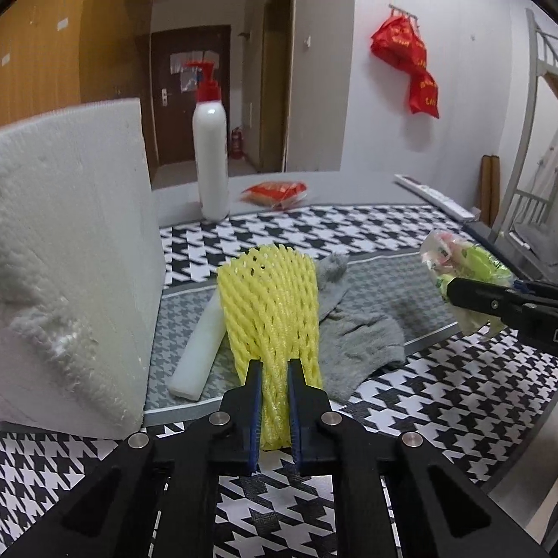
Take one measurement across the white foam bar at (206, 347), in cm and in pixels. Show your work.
Physical span ≈ 2.1 cm
Opposite edges: (188, 340), (217, 352)
Span in pixels = √((217 - 188)² + (352 - 340)²) = 31 px
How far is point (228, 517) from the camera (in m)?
0.099
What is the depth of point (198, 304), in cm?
20.8
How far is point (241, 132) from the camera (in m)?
3.051
